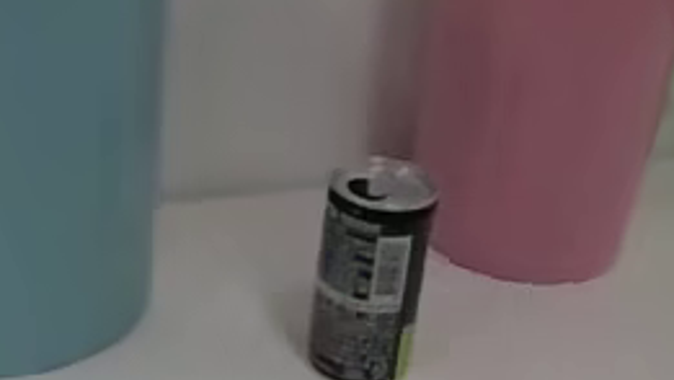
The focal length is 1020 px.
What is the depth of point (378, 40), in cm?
65.9
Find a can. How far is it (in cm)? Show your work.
Location: (370, 275)
Edge pixels: (318, 266), (421, 280)
Apparent span = √((421 − 318)² + (280 − 266)²) = 104 px
Real span ≈ 4.9 cm
Depth = focal length × real span / apparent span = 1020 × 4.9 / 104 = 48.1 cm
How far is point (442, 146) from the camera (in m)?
0.613
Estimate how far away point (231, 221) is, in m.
0.632
